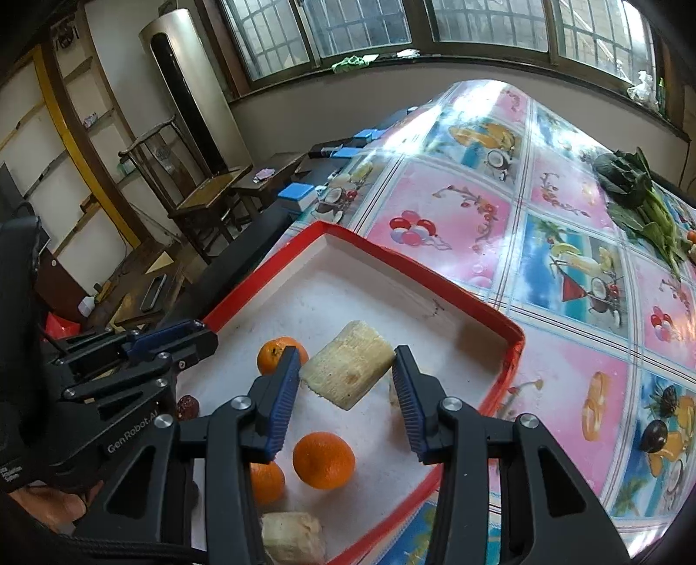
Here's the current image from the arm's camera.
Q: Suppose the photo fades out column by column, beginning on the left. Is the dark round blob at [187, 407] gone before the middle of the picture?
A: yes
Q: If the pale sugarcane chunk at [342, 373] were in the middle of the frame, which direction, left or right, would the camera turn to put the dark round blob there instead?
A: left
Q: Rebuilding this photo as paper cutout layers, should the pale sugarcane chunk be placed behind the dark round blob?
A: no
